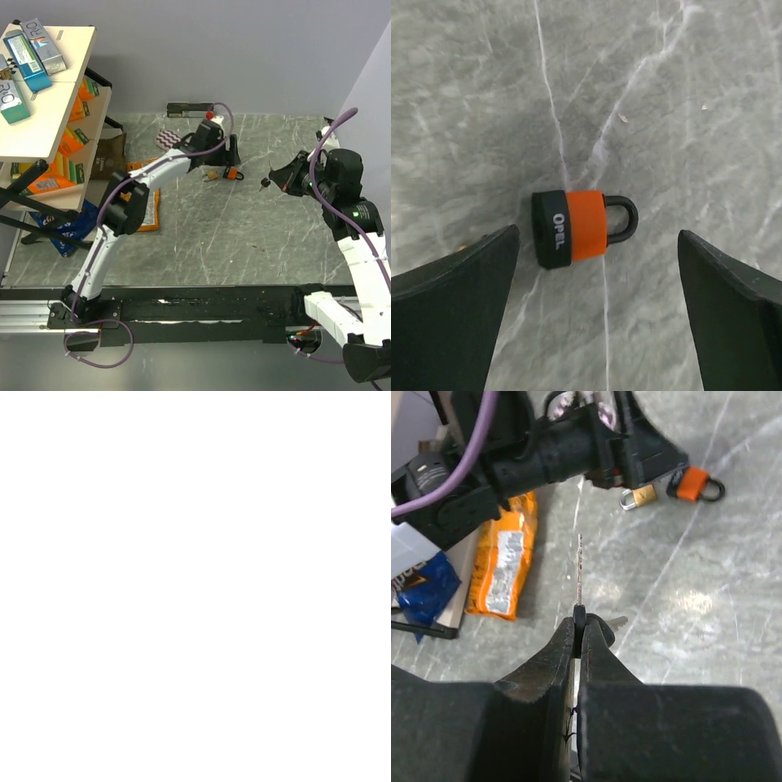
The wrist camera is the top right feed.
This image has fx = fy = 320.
open gripper how much for the orange padlock @ (581, 231)? Measure in inches.

1.6

camera to the orange padlock @ (581, 231) distance pls
Measure in inches.

7.5

